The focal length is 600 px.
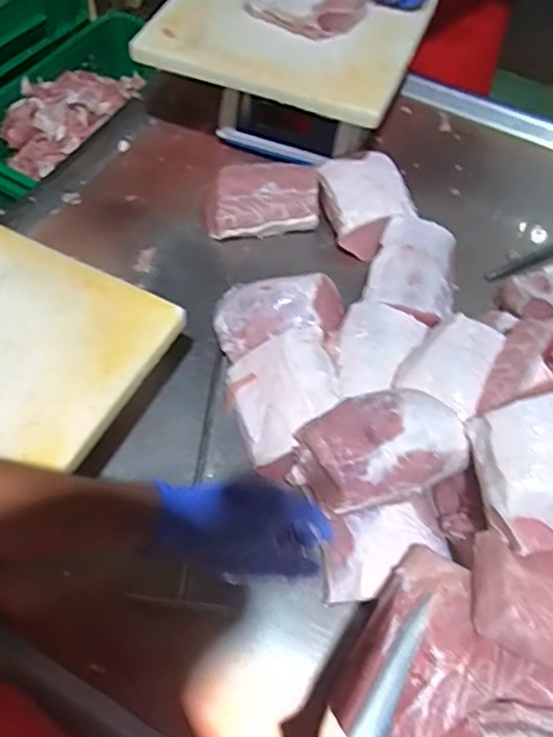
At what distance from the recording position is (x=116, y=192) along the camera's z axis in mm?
925

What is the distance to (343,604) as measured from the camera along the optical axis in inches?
24.31

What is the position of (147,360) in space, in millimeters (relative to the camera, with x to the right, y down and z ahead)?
(-133, -8, 615)

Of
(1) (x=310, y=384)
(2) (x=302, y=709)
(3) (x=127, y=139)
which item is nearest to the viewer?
(2) (x=302, y=709)

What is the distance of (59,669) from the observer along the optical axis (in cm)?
56.7

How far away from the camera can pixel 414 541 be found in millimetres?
616

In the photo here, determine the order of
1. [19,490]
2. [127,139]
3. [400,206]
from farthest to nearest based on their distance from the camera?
[127,139] → [400,206] → [19,490]

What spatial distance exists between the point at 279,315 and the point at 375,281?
0.17m

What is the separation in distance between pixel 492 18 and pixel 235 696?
1185 mm

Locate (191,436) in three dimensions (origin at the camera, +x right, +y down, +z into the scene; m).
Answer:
(-0.101, 0.081, 0.710)

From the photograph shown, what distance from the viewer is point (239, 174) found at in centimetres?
87.5

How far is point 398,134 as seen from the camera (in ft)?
3.41

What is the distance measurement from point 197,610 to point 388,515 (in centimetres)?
22.3

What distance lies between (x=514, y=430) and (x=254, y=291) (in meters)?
0.34

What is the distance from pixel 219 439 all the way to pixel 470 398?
0.29m

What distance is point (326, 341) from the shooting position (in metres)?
0.73

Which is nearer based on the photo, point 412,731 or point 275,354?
point 412,731

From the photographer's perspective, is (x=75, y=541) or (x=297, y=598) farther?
(x=297, y=598)

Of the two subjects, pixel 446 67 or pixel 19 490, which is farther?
pixel 446 67

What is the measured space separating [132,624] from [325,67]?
748mm

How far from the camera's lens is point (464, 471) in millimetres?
658

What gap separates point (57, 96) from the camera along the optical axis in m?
1.17

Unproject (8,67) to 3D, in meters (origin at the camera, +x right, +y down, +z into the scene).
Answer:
(-0.518, -0.580, 1.164)
